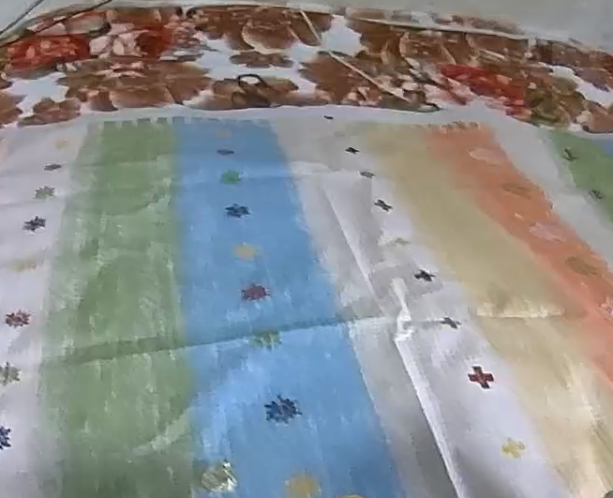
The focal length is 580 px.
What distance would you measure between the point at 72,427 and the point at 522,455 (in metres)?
0.288

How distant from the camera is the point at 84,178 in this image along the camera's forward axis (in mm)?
563

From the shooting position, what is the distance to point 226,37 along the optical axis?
2.902ft

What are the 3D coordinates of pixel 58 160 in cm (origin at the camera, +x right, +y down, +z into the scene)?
(-27.1, -10.9, 59.6)

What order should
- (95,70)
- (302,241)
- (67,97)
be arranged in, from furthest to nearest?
(95,70)
(67,97)
(302,241)

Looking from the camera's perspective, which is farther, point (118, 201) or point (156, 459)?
point (118, 201)

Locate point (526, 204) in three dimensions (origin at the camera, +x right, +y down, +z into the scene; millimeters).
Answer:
(246, -58, 625)

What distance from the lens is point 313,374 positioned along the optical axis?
37.8 centimetres

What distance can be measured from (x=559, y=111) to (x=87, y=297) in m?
0.774

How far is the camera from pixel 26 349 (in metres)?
0.375

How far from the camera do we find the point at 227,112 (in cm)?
73.6

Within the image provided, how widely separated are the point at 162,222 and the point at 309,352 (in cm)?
20.1

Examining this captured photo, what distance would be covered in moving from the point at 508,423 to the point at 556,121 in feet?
2.182

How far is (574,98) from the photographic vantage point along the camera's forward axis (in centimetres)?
90.0

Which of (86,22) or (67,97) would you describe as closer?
(67,97)

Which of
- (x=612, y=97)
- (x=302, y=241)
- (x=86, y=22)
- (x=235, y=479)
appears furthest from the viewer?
(x=612, y=97)

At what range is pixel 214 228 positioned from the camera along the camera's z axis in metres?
0.510

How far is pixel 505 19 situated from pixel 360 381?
0.908m

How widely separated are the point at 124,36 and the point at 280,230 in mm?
557

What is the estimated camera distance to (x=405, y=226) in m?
0.538

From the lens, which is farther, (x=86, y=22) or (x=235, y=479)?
(x=86, y=22)

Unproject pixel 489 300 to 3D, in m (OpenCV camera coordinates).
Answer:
(0.150, 0.039, 0.458)

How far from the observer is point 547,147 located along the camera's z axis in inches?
29.79
